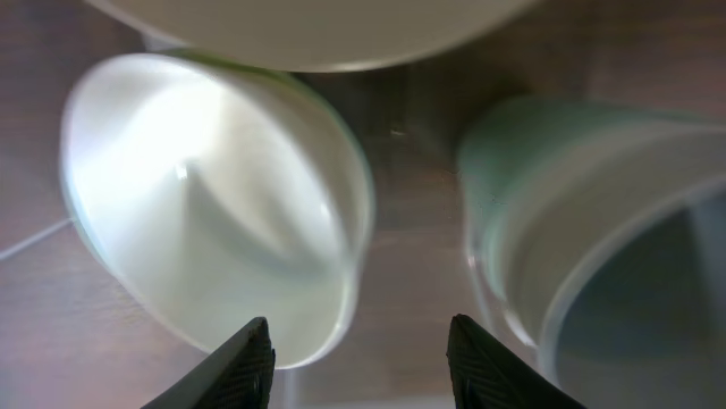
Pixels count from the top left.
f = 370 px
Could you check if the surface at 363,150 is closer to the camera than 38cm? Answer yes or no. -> Yes
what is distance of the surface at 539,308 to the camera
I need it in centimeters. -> 9.2
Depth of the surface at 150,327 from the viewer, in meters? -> 0.249
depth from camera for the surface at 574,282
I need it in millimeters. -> 81
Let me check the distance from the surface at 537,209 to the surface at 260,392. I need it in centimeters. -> 8.2
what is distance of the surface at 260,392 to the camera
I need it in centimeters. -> 8.5
